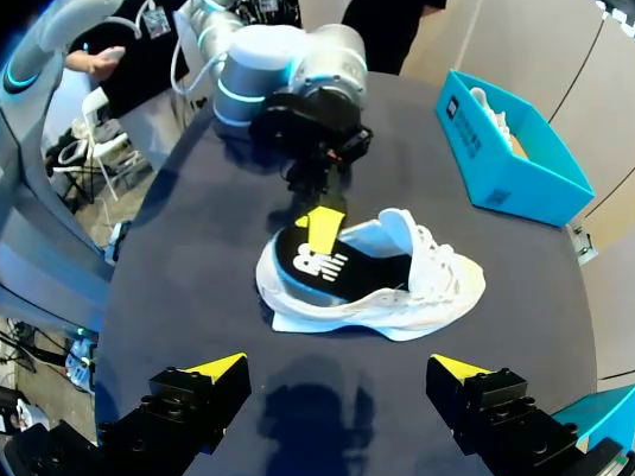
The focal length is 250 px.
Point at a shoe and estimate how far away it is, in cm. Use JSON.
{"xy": [387, 279], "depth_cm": 24.0}
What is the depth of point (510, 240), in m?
0.40
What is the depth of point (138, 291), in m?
0.30
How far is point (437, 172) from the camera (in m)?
0.45
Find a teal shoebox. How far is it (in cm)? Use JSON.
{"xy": [543, 186], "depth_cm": 33.3}
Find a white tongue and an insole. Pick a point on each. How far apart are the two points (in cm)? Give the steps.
White tongue: at (398, 222), depth ≈ 20.2 cm
Insole: at (348, 273), depth ≈ 23.0 cm
Offset in the image plane ≈ 5.9 cm
Depth offset = 23.0 − 20.2 = 2.8 cm
Total distance = √(offset in the image plane² + depth offset²) = √(5.9² + 2.8²) = 6.5 cm
